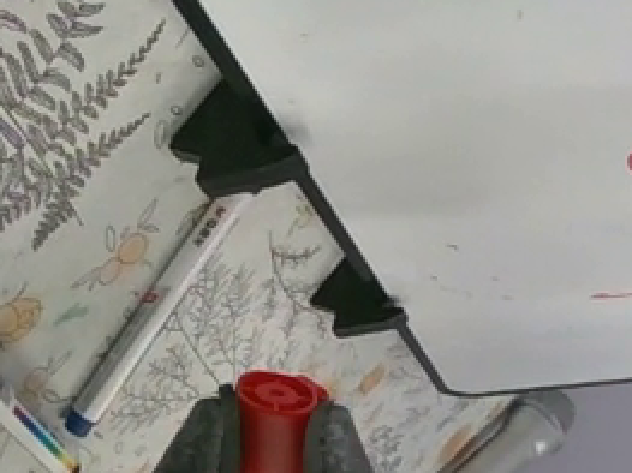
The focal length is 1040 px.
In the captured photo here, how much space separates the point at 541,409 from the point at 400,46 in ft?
1.972

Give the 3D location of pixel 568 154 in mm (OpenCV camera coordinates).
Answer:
(76, -24, 317)

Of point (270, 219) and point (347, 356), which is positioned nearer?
point (270, 219)

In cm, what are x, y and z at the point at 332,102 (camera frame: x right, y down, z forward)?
(0.4, -3.6, 28.4)

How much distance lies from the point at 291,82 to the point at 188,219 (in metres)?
0.078

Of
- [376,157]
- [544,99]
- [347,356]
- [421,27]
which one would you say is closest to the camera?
[421,27]

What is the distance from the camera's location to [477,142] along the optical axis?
30.9cm

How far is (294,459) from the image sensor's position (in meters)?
0.131

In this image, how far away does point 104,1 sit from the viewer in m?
0.254

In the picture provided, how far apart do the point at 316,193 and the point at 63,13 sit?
0.375 feet

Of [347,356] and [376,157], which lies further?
[347,356]

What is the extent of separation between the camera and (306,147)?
0.306 m

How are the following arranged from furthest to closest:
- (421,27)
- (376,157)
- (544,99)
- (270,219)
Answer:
(270,219) > (376,157) > (544,99) > (421,27)

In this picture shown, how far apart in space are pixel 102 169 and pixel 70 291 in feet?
0.142

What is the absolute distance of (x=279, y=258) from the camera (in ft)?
1.295

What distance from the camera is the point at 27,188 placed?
26.9 cm

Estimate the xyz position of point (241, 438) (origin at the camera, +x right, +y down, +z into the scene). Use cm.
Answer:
(-1.0, 2.6, 13.1)

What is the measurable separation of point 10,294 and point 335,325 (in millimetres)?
175

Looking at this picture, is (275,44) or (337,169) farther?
(337,169)

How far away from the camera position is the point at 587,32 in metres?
0.259

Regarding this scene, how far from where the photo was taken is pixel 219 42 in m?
0.256

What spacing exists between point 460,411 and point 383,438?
0.378ft

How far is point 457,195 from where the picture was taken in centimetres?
34.1
